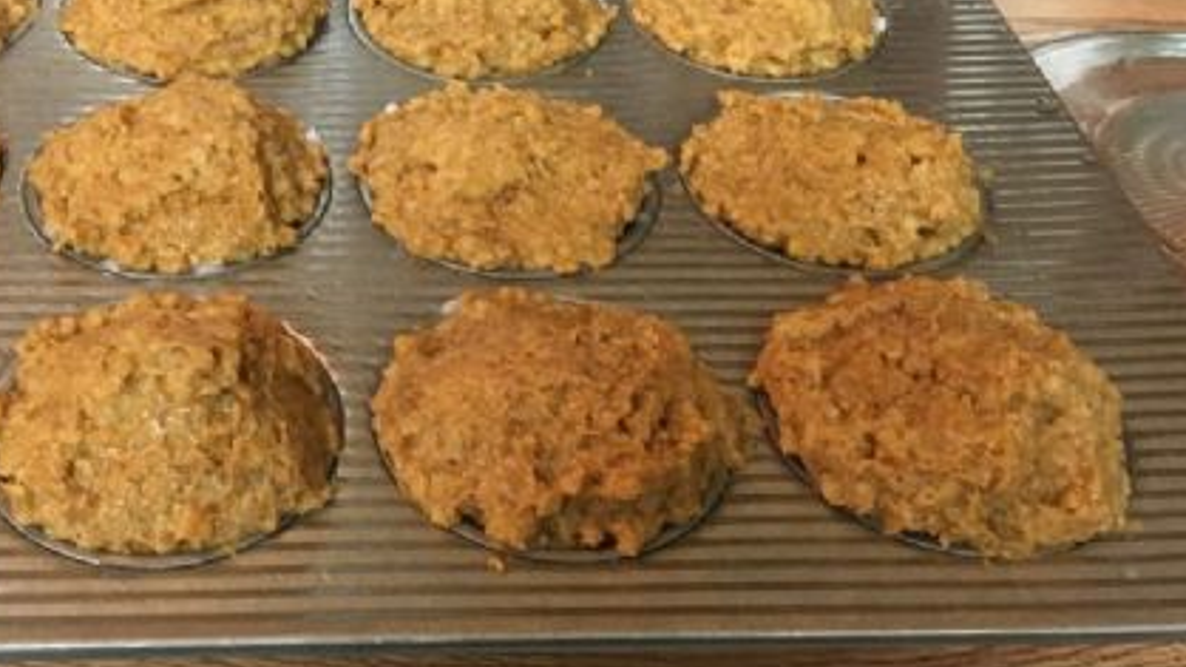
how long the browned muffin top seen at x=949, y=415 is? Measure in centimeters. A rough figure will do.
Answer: 8 centimeters
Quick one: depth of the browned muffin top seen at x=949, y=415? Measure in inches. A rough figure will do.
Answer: 18 inches
